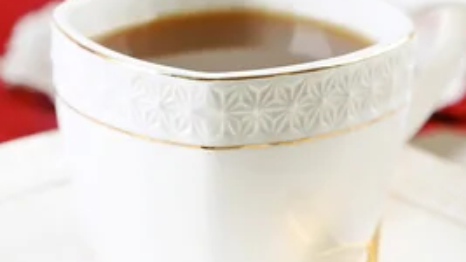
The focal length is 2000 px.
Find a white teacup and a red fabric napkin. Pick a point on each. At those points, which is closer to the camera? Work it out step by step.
White teacup: pixel (241, 138), depth ≈ 43.6 cm
Red fabric napkin: pixel (16, 114), depth ≈ 57.9 cm
Comparison: 43.6 < 57.9
Closer to the camera: white teacup
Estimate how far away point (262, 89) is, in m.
0.433
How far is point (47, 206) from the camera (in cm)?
50.1
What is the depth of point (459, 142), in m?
0.570
